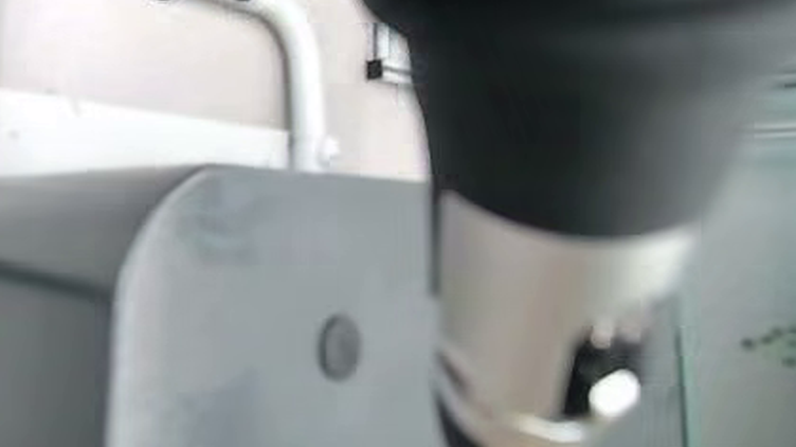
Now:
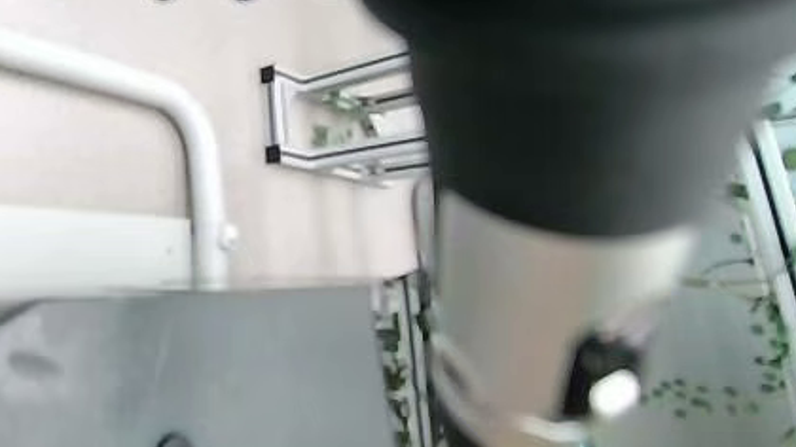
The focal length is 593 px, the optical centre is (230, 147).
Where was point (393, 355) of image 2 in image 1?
hidden
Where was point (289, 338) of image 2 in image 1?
hidden
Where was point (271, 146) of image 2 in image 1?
[373, 61]
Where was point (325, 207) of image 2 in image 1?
hidden
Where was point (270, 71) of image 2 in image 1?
out of view
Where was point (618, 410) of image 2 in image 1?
on the gripper
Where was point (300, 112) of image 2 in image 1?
hidden
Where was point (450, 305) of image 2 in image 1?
on the gripper
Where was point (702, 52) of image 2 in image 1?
on the gripper
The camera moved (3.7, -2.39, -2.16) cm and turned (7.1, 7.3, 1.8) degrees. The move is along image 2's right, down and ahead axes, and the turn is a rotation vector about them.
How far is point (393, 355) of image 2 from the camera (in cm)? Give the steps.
Match in image 1: hidden, so can't triangulate
Estimated depth: about 39.1 cm
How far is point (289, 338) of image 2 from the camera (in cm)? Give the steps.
Match in image 1: hidden, so can't triangulate
Estimated depth: about 30.4 cm
